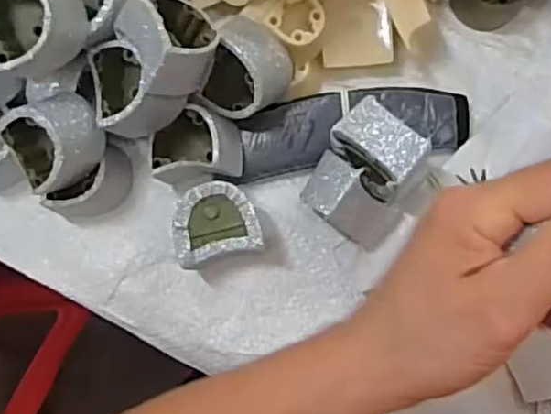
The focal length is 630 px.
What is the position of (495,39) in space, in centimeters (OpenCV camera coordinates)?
(13.7, -10.4, 39.2)

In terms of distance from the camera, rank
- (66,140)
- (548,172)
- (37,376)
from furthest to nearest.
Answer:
(37,376)
(66,140)
(548,172)

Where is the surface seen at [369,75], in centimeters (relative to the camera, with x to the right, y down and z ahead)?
(5.9, -8.3, 39.8)

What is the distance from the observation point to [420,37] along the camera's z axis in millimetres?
396

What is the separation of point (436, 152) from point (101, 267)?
0.215m

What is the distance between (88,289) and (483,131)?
10.19 inches

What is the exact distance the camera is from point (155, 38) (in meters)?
0.320

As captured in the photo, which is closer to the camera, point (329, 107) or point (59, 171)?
point (59, 171)

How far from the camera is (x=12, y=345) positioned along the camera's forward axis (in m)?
1.081

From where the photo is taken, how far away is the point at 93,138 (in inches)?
14.03

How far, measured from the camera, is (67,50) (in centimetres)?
34.2

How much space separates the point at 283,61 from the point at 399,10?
0.073m

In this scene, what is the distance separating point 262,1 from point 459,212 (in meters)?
0.190

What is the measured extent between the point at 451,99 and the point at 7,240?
286 mm

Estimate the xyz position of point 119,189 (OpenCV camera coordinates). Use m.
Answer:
(-0.097, -0.011, 0.397)

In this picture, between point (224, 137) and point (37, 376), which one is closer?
point (224, 137)

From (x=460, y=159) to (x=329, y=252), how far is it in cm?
9.5

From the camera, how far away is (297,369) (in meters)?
0.254

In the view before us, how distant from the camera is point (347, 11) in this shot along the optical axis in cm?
38.4

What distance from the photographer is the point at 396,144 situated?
1.121 ft

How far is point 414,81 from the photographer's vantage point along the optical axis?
0.392 meters

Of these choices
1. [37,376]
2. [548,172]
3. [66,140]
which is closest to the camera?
[548,172]

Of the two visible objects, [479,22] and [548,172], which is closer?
[548,172]
